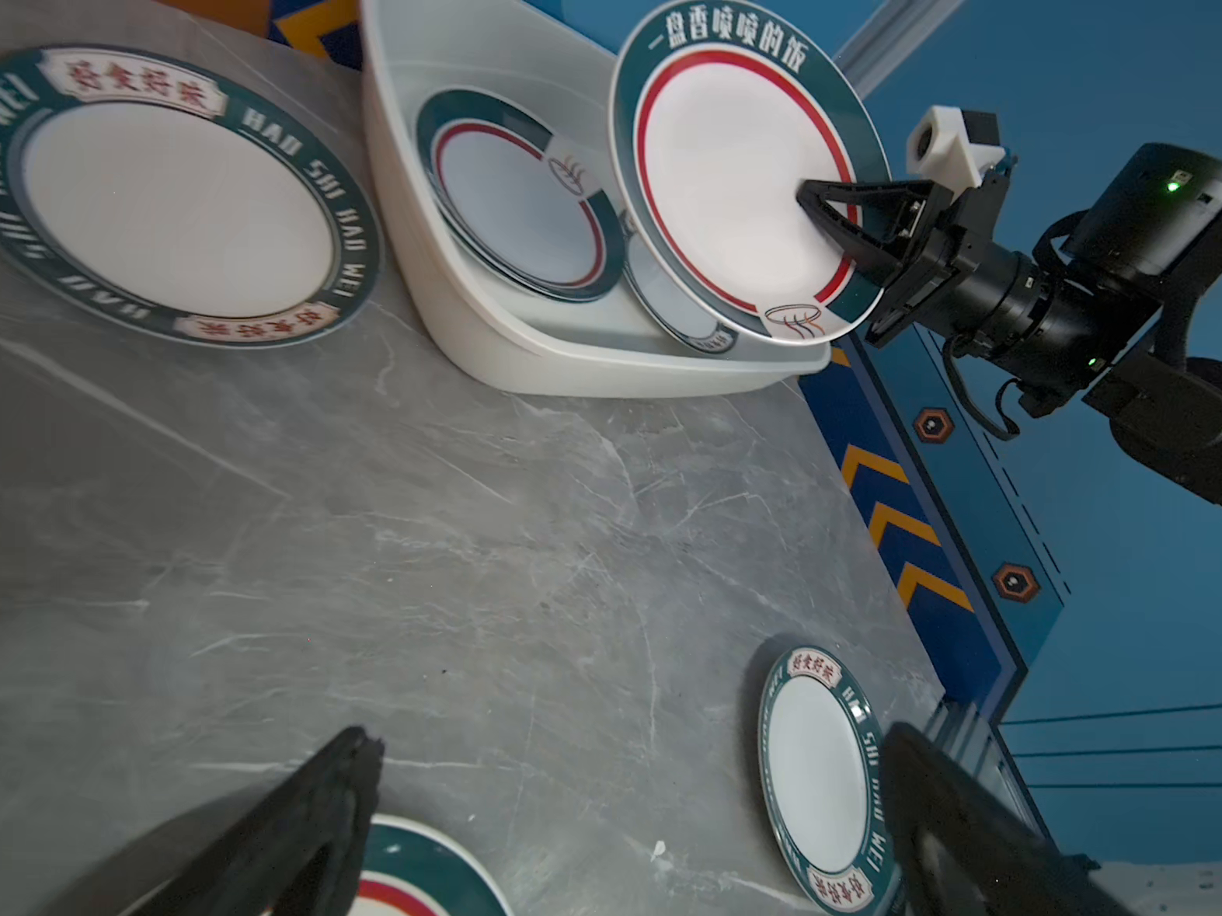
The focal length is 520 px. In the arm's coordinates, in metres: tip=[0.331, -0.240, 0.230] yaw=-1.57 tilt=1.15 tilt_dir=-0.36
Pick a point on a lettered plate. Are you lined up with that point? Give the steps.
Lettered plate: pixel (816, 723)
Going straight down, the gripper lands at: (328, 793)
Offset right in the image ~ 0.378 m
Offset up in the image ~ 0.050 m
Image right, in the arm's axes = (cos(yaw), sin(yaw)) = (cos(-1.57), sin(-1.57)) = (0.001, -1.000)
Image up, in the arm's axes = (-sin(yaw), cos(yaw)) = (1.000, 0.001)
Move = offset right * image right + offset up * image up = 0.378 * (0.001, -1.000) + 0.050 * (1.000, 0.001) = (0.050, -0.378) m
New position = tip + move = (0.331, -0.240) + (0.050, -0.378) = (0.381, -0.618) m
Length of the move = sqrt(0.050**2 + (-0.378)**2) = 0.381 m
Lined up (within 0.02 m)? 0.381 >= 0.02, so no
